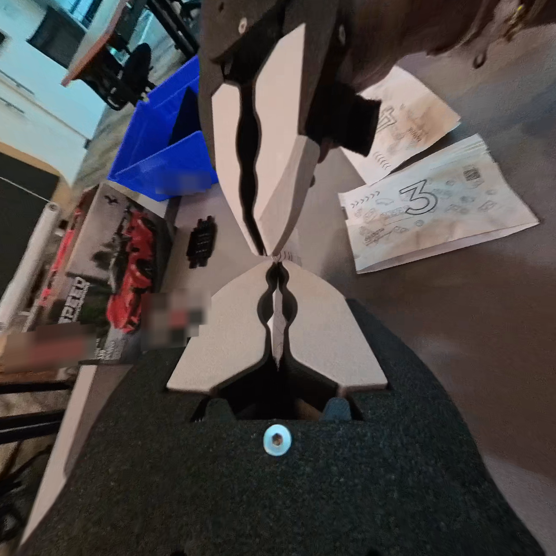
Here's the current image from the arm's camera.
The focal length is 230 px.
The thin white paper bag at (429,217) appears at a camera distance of 0.212 metres.
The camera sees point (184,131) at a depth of 0.457 metres.
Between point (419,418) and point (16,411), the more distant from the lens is point (16,411).
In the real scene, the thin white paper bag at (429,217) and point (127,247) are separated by 0.419 metres, point to point.
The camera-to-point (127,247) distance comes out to 0.381 metres.
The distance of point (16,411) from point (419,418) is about 3.635 metres.
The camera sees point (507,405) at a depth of 0.166 metres.
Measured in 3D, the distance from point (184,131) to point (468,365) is 0.559 metres.
